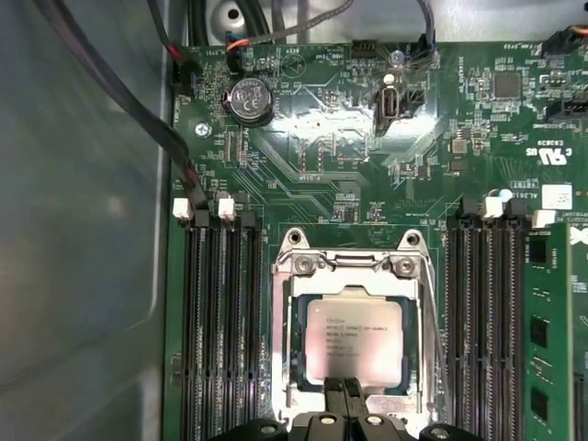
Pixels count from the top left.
Weighing the surface at (13, 349) against the surface at (259, 308) for camera distance, the nearer is the surface at (13, 349).
The cpu cover seen at (350, 274) and the green motherboard seen at (304, 157) are 6.0 cm apart.
The green motherboard seen at (304, 157) lies at roughly 17.7 cm from the camera.
